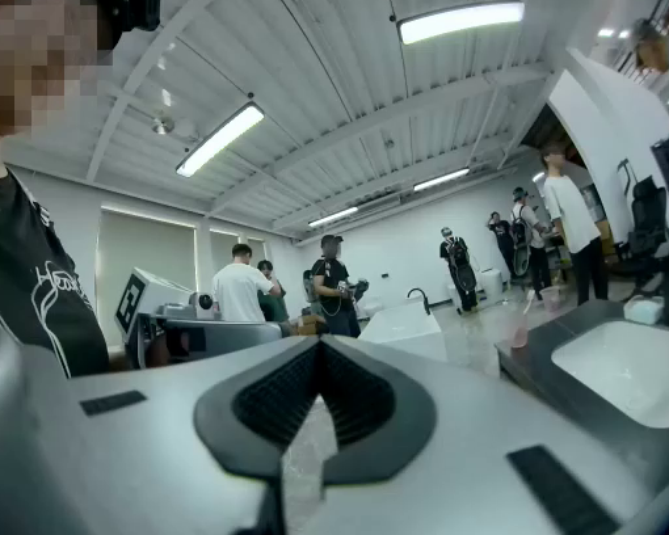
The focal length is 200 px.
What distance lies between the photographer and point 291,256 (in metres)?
4.886

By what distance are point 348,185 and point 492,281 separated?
3.388m

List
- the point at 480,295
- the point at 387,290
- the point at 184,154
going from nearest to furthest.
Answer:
the point at 184,154
the point at 480,295
the point at 387,290

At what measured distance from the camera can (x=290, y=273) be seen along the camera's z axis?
4.749 meters

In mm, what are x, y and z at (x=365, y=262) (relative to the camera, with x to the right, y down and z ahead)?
(743, -104, 4747)

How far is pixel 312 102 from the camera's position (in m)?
1.567

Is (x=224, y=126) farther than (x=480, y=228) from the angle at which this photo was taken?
No

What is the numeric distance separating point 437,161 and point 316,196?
2.396 m

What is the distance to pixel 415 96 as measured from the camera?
5.438ft

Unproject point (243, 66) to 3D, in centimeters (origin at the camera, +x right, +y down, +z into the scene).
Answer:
(-70.8, -157.7, 98.5)

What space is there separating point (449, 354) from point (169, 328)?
101.00 inches

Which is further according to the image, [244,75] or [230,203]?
[230,203]

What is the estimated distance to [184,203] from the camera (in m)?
2.408

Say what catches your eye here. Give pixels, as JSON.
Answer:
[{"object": "cup", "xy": [518, 331]}]

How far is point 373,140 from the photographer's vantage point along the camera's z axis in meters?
2.412

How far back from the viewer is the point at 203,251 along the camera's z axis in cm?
289.5

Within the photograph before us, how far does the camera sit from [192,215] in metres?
2.755

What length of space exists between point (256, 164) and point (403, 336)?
2.608 metres
